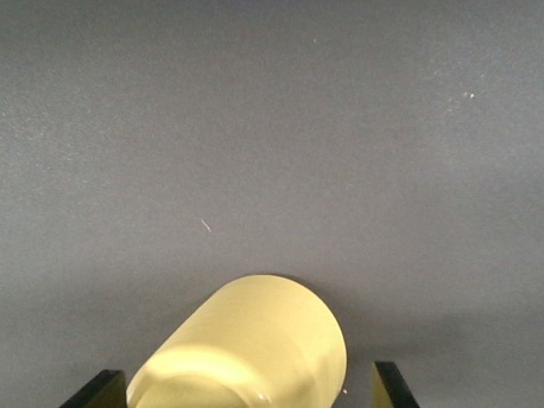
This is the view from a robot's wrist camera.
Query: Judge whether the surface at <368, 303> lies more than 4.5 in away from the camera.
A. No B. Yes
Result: B
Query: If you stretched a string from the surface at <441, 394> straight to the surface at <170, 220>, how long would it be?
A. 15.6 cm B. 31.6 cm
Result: A
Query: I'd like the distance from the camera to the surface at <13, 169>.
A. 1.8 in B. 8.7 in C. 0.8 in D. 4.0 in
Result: B
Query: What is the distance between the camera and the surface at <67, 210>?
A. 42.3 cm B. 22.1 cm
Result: B
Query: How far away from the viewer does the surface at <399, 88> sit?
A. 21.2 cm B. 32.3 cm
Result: A
